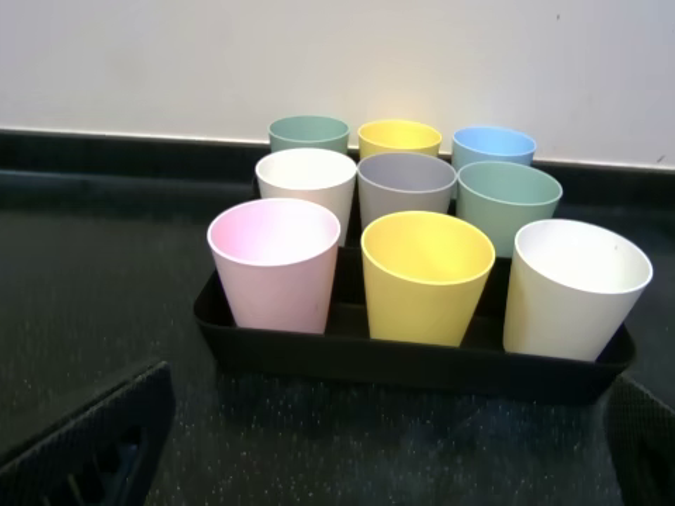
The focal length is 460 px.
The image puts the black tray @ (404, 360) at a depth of 10.5 in.
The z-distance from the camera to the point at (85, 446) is 3.2 in.
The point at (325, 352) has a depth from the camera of 10.6 in.
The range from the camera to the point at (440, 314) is 10.0 in.
